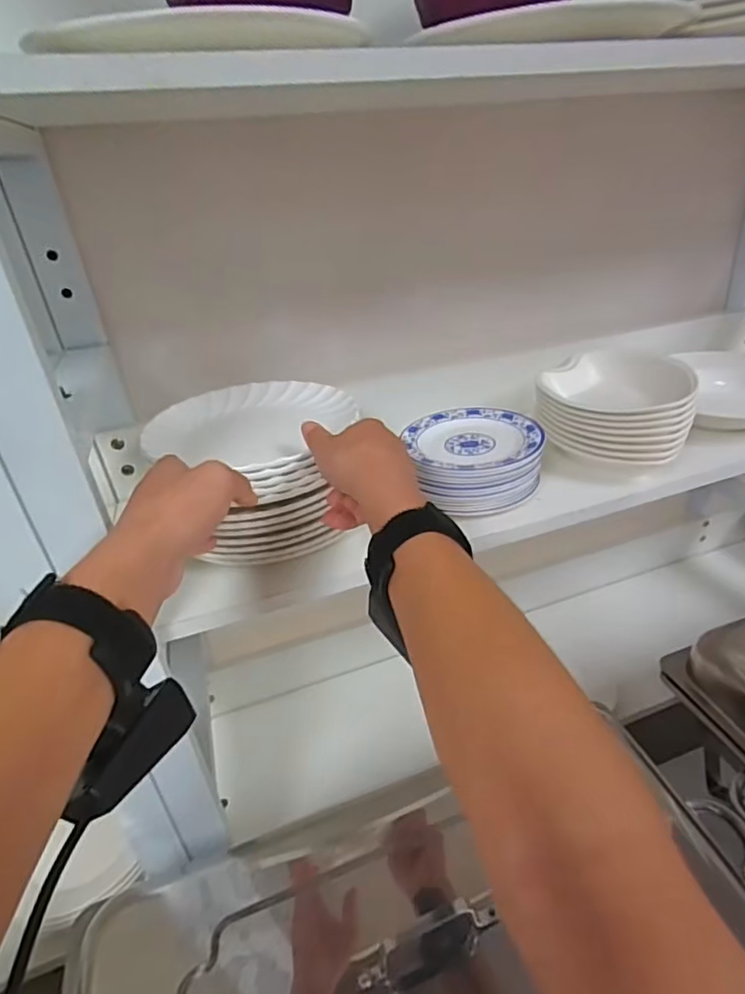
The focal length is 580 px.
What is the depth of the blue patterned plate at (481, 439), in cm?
61.0
